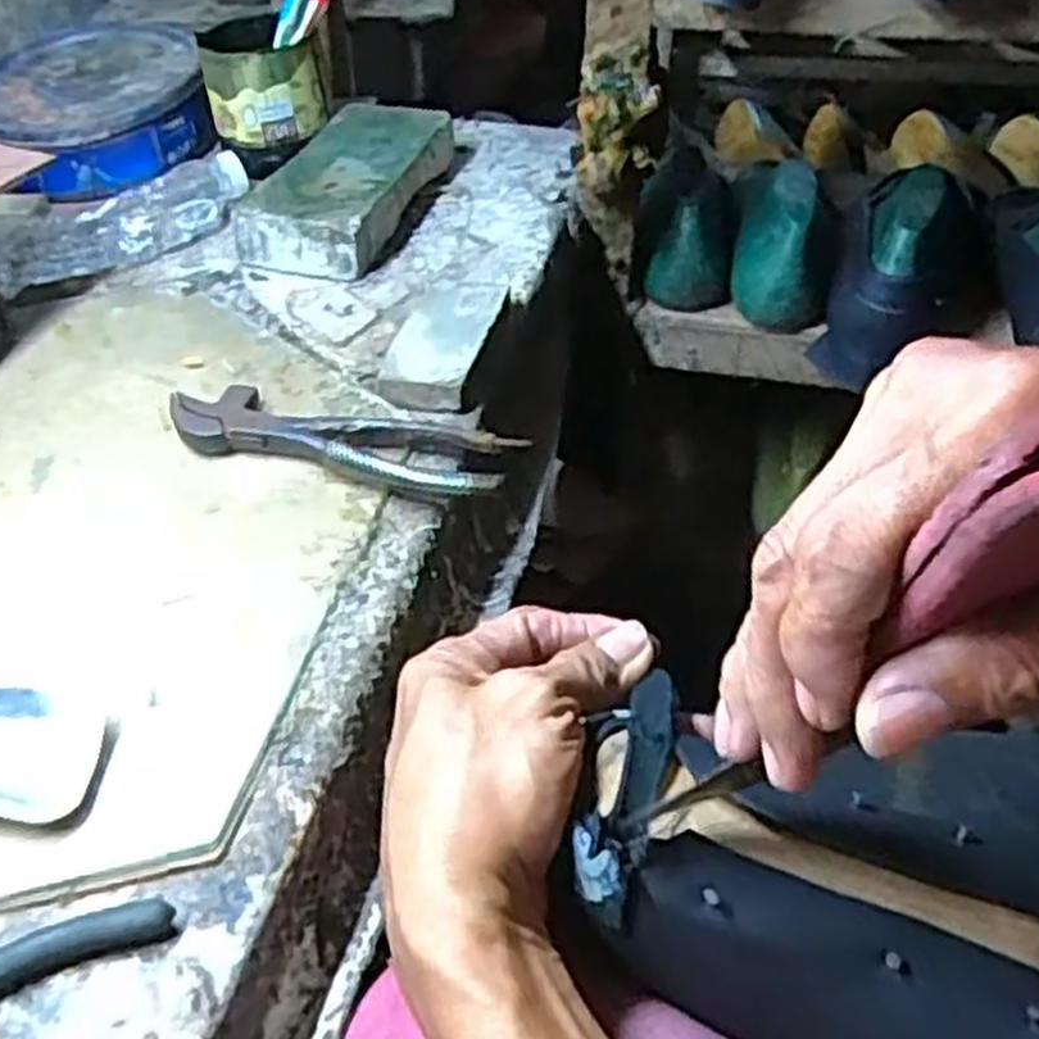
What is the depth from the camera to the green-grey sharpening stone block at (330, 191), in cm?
69.9
